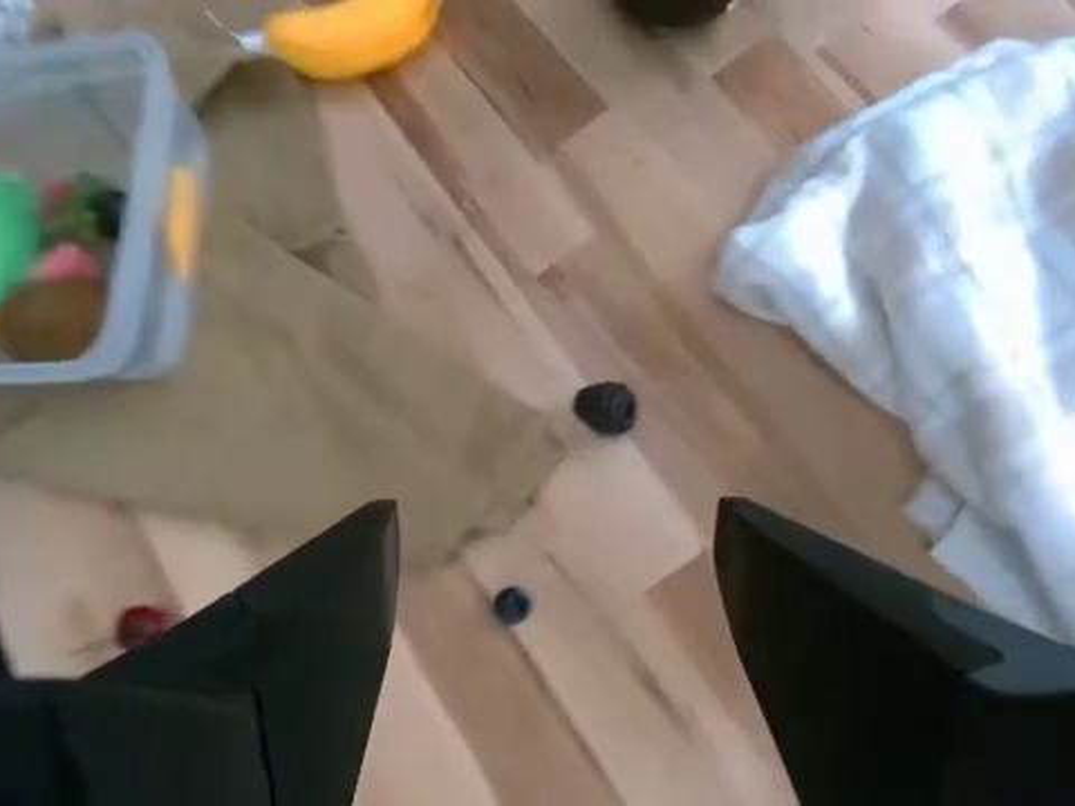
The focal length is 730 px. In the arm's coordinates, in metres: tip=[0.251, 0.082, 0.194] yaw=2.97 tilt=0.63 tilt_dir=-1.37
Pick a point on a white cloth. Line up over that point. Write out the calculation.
White cloth: pixel (979, 292)
Going straight down, the gripper lands at: (653, 556)
Error right in the image ~ 0.121 m
Error up in the image ~ 0.092 m
Image right, in the arm's axes = (cos(yaw), sin(yaw)) = (cos(2.97), sin(2.97)) = (-0.985, 0.171)
Image up, in the arm's axes = (-sin(yaw), cos(yaw)) = (-0.171, -0.985)
Move = error right * image right + error up * image up = 0.121 * (-0.985, 0.171) + 0.092 * (-0.171, -0.985) = (-0.135, -0.070) m
Target = tip + move = (0.251, 0.082) + (-0.135, -0.070) = (0.116, 0.012) m
Distance to move = sqrt((-0.135)**2 + (-0.070)**2) = 0.152 m
Lined up already (within 0.02 m)? 0.152 >= 0.02, so no
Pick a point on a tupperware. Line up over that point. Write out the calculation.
Tupperware: pixel (14, 213)
Going straight down, the gripper lands at: (653, 556)
Error right in the image ~ -0.313 m
Error up in the image ~ 0.173 m
Image right, in the arm's axes = (cos(yaw), sin(yaw)) = (cos(2.97), sin(2.97)) = (-0.985, 0.171)
Image up, in the arm's axes = (-sin(yaw), cos(yaw)) = (-0.171, -0.985)
Move = error right * image right + error up * image up = -0.313 * (-0.985, 0.171) + 0.173 * (-0.171, -0.985) = (0.279, -0.224) m
Target = tip + move = (0.251, 0.082) + (0.279, -0.224) = (0.530, -0.142) m
Distance to move = sqrt(0.279**2 + (-0.224)**2) = 0.358 m
Lined up already (within 0.02 m)? 0.358 >= 0.02, so no
